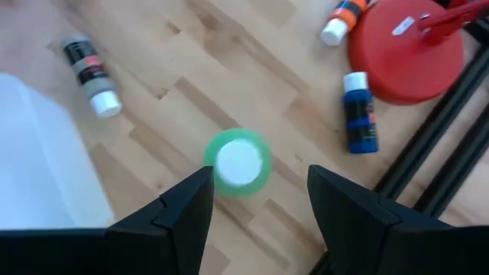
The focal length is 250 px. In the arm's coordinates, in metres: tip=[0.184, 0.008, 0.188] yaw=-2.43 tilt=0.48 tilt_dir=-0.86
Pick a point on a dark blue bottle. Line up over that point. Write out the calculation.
Dark blue bottle: at (359, 114)
Spot straight below the gripper: (261, 174)
Offset right in the picture ≈ 0.127 m
Offset up in the picture ≈ 0.065 m
Picture right, in the arm's axes = (cos(yaw), sin(yaw)) = (cos(-2.43), sin(-2.43)) = (-0.757, -0.653)
Picture up, in the arm's axes = (-sin(yaw), cos(yaw)) = (0.653, -0.757)
Move = offset right · picture right + offset up · picture up = 0.127 · (-0.757, -0.653) + 0.065 · (0.653, -0.757) = (-0.054, -0.132) m
New position = tip + move = (0.184, 0.008) + (-0.054, -0.132) = (0.130, -0.124) m
Distance to move = √((-0.054)² + (-0.132)²) = 0.143 m
Lined up before moving (within 0.02 m)? 0.143 ≥ 0.02, so no
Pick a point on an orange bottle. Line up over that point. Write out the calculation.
Orange bottle: at (341, 21)
Spot straight below the gripper: (261, 174)
Offset right in the picture ≈ 0.111 m
Offset up in the picture ≈ 0.184 m
Picture right, in the arm's axes = (cos(yaw), sin(yaw)) = (cos(-2.43), sin(-2.43)) = (-0.757, -0.653)
Picture up, in the arm's axes = (-sin(yaw), cos(yaw)) = (0.653, -0.757)
Move = offset right · picture right + offset up · picture up = 0.111 · (-0.757, -0.653) + 0.184 · (0.653, -0.757) = (0.036, -0.212) m
New position = tip + move = (0.184, 0.008) + (0.036, -0.212) = (0.220, -0.204) m
Distance to move = √(0.036² + (-0.212)²) = 0.215 m
Lined up before moving (within 0.02 m)? 0.215 ≥ 0.02, so no
